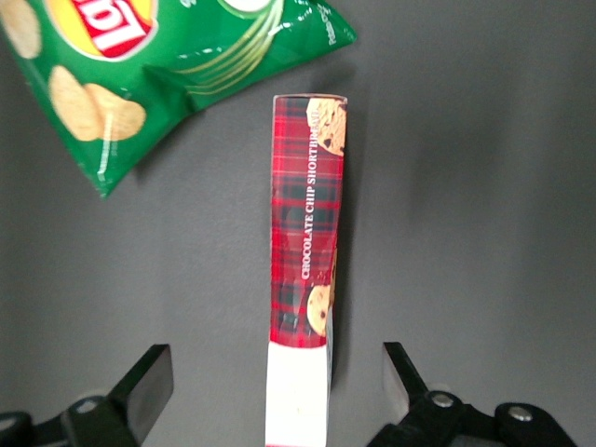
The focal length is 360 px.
**From the camera, how far is the box located at 307,224?
1. 16.2 inches 2. 7.9 inches**
2

**The spot at pixel 31,351 and the spot at pixel 574,193: which is further from the camera?
1. the spot at pixel 31,351 2. the spot at pixel 574,193**
1

**How far apart, point to point, are the box located at 307,224 and the spot at pixel 347,250?
1. 5.7 inches 2. 3.8 inches**
2

**What's the distance to the spot at pixel 347,250 from the camera position?
1. 11.4 inches 2. 23.8 inches**
1

**Check whether the distance from the camera to the spot at pixel 374,400 exceeds 6 inches.
1. Yes 2. No**
1

**What's the range from the camera to the spot at pixel 440,274?
1. 11.4 inches 2. 6.8 inches**
1

**Tell me the distance from the viewpoint to the spot at pixel 14,296.
1. 6.7 inches 2. 12.4 inches 3. 3.6 inches 4. 23.0 inches**
2

